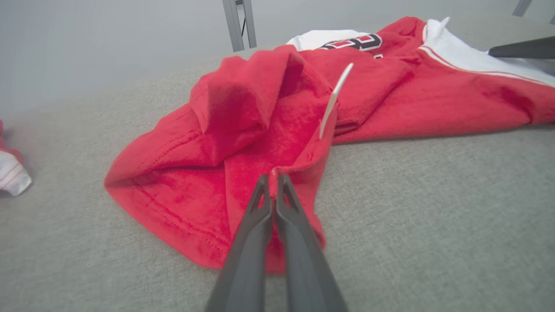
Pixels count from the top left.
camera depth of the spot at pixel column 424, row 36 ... 19.9 cm
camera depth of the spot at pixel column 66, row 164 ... 16.7 cm
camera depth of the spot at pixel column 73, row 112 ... 23.5 cm
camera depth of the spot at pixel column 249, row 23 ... 55.4 cm
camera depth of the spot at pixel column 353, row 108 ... 14.1 cm
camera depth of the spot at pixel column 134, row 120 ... 20.0 cm
